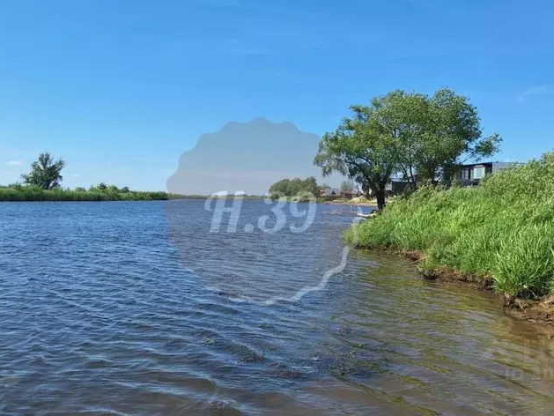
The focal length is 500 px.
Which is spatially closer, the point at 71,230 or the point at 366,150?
the point at 71,230

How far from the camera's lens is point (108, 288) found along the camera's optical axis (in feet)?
52.7

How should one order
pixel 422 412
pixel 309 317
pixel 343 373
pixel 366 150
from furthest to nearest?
pixel 366 150
pixel 309 317
pixel 343 373
pixel 422 412

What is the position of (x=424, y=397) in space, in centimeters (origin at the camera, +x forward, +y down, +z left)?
(757, 285, -223)

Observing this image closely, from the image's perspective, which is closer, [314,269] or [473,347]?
[473,347]

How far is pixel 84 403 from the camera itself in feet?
23.6

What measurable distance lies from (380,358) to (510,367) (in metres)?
2.24

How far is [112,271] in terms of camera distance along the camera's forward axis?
1989 cm

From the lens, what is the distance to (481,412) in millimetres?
7011

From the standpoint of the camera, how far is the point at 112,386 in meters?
7.82

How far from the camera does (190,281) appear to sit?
17.8 m

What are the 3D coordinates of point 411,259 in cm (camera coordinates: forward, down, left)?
(2374, 244, -638)

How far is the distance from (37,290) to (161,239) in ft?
64.9

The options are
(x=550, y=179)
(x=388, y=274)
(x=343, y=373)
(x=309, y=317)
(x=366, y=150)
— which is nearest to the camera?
(x=343, y=373)

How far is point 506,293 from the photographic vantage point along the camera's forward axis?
1396cm

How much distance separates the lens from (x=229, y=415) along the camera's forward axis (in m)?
6.89

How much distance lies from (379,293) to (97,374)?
374 inches

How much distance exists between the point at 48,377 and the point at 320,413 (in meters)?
4.49

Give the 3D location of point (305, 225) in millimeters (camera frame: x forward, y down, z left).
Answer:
(54369, 1863, -3063)

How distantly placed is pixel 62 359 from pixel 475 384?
7.14 m

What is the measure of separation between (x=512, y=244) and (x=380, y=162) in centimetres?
4756

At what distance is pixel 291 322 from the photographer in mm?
12120

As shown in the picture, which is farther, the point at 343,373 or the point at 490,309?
the point at 490,309
